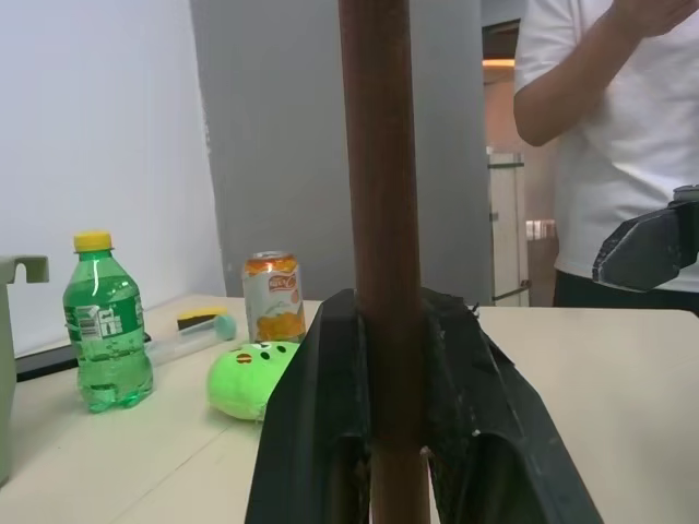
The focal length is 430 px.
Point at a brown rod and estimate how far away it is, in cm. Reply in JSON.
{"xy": [375, 26], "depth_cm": 6.8}
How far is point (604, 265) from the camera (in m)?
0.154
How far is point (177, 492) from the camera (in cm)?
27.4
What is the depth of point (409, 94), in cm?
7.1
